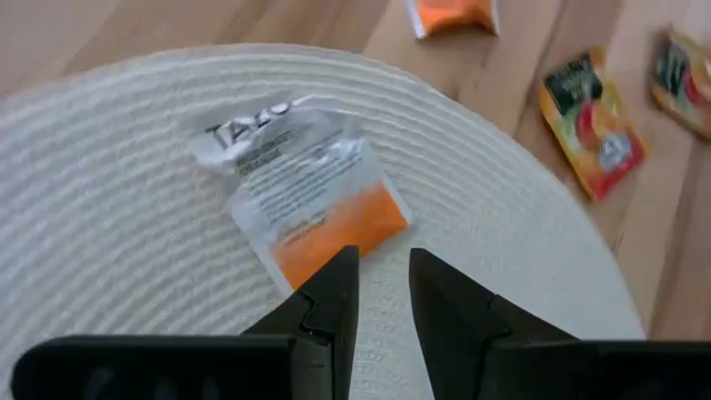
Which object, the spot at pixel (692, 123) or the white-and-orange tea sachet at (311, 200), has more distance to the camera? The spot at pixel (692, 123), I'd say.
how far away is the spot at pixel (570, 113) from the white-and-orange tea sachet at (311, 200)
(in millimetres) roughly 158 mm
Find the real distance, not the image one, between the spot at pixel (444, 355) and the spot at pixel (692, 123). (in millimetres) About 277 mm, straight-line.
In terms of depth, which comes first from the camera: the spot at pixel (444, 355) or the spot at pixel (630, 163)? Going with the spot at pixel (444, 355).
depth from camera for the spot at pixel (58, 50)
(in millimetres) Its depth is about 129 mm.
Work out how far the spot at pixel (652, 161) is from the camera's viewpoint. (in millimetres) 224 mm, roughly.
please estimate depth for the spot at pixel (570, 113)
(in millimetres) I'd estimate 203 mm.
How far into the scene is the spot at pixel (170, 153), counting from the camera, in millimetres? The camera is 135 mm from the spot at pixel (170, 153).
